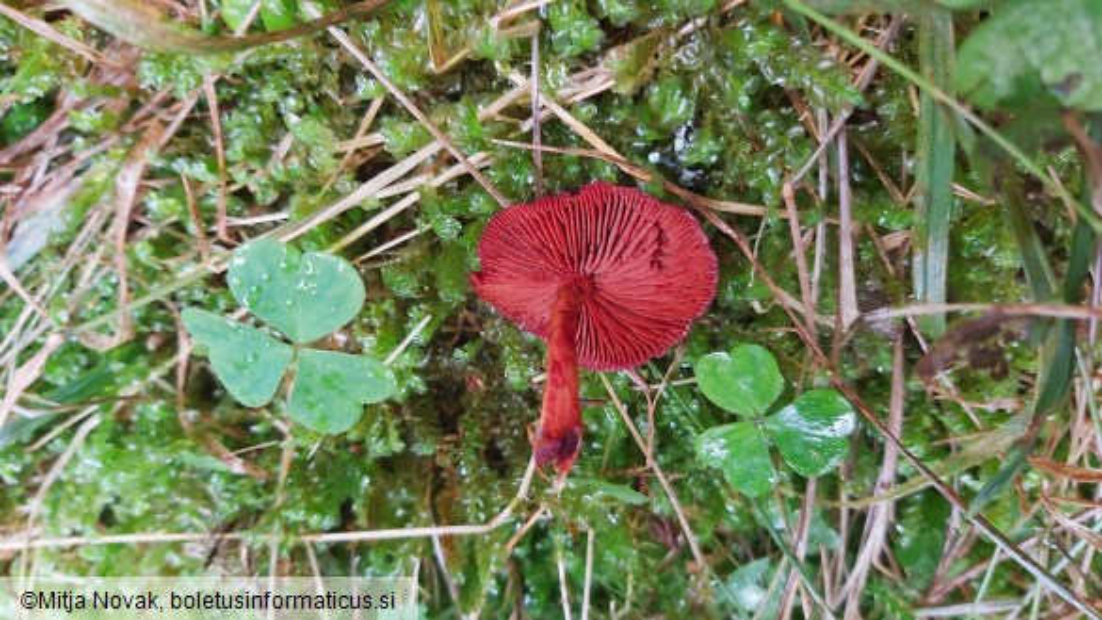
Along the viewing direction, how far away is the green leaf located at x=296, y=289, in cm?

~16.5 cm

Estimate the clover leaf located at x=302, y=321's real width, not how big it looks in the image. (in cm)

~2.7 cm

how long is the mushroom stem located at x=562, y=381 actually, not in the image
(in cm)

~2.3 cm

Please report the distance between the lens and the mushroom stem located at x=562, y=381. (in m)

~0.149 m

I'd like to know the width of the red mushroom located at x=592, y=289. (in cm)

~2.8 cm

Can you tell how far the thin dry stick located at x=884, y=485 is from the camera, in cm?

~17.1 cm

